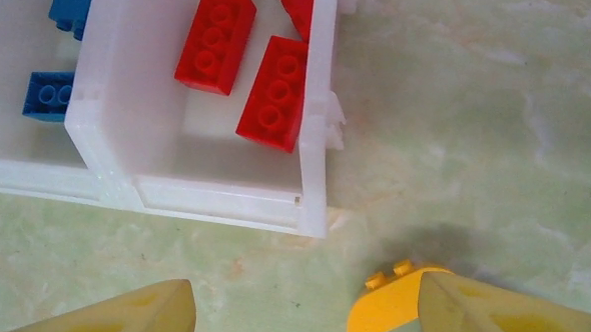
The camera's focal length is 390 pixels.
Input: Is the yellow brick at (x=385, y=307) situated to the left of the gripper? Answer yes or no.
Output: no
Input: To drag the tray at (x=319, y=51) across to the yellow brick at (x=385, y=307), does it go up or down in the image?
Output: down
